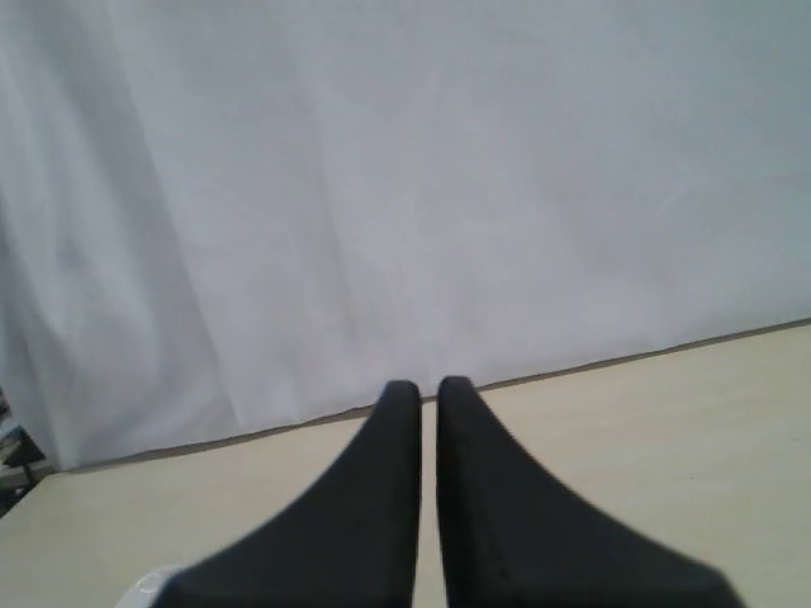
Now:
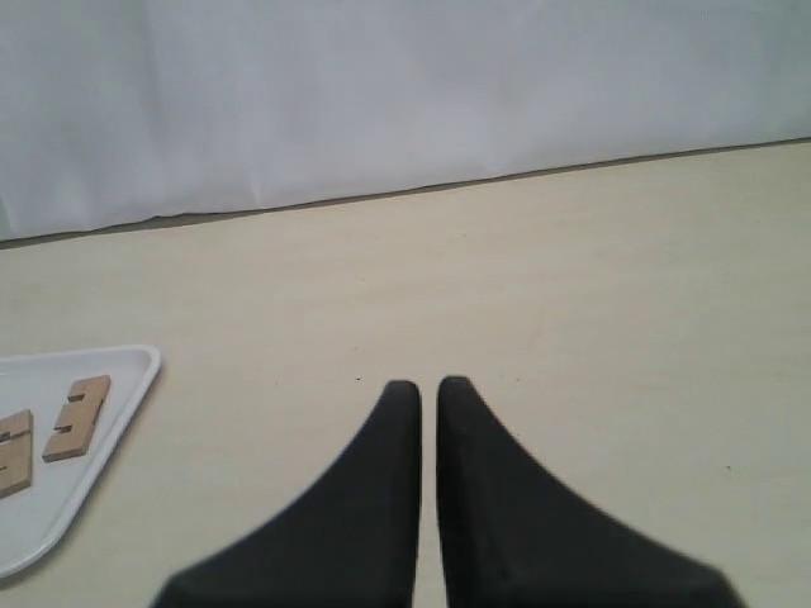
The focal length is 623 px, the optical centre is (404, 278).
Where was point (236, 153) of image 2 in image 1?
[416, 349]
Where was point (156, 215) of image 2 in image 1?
[354, 407]
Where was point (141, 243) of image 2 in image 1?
[341, 433]
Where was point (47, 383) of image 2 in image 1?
hidden
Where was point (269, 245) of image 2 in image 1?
hidden
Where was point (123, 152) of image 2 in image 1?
[326, 357]
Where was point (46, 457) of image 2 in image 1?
out of view
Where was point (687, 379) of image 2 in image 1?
out of view
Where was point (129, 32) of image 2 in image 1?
[330, 264]
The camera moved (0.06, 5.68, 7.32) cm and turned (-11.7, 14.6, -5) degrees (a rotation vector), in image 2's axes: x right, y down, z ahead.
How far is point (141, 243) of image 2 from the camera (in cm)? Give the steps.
In image 1: (341, 433)
Lens distortion: small
With the camera's turn undone = (341, 433) rotated by (11.7, -14.6, 5) degrees = (168, 294)
Disparity in y = 294 - 243 = 51 px
Pixels from centre = 294 - 278 = 16 px
Depth = (focal length * move down - pixels from centre * move ahead) / disparity = (623 * 5.68 - 16 * 7.32) / 51 = (3538.64 - 117.12) / 51 = 3421.52 / 51 = 67.1 cm
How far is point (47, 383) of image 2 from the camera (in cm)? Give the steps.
In image 1: hidden, so can't triangulate
Estimated depth: about 47.8 cm
